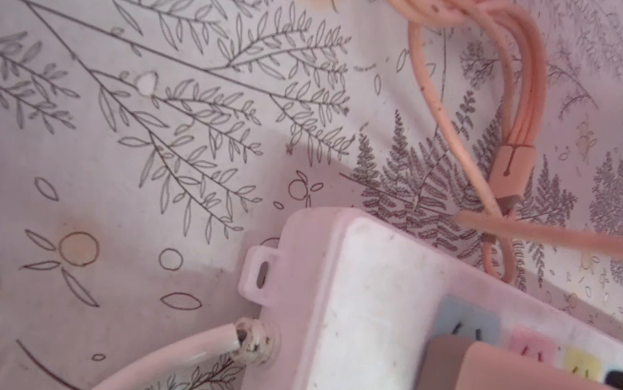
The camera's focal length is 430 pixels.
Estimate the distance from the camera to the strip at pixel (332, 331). Roughly 10.5 centimetres.
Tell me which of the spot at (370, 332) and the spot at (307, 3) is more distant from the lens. The spot at (307, 3).
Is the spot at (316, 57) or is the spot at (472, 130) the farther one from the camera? The spot at (472, 130).
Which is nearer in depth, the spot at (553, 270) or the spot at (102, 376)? The spot at (102, 376).
